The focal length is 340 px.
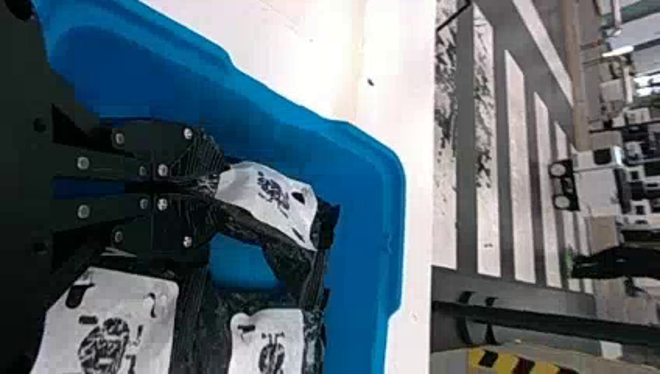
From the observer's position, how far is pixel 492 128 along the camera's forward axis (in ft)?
9.302

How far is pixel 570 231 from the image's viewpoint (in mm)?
4450

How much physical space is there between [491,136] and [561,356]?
1.623 metres

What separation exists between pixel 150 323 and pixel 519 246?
327.5 cm

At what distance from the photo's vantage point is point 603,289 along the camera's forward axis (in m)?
5.093

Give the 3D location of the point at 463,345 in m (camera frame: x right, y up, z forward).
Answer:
(0.769, -0.956, 2.011)

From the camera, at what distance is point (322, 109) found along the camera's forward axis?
1.056ft

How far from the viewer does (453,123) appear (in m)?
2.300

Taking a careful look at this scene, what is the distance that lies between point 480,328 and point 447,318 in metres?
0.398

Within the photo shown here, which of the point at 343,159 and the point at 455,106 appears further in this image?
the point at 455,106

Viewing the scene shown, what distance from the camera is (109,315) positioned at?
148 millimetres

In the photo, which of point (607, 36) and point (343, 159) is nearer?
point (343, 159)

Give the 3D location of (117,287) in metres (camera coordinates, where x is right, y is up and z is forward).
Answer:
(-0.099, -0.046, 0.153)

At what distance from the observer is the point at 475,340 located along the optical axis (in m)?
2.088

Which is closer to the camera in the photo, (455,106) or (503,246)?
(455,106)

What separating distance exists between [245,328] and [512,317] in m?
1.318

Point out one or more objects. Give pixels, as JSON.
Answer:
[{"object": "black packet", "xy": [268, 204]}]

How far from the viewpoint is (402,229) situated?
26.3cm
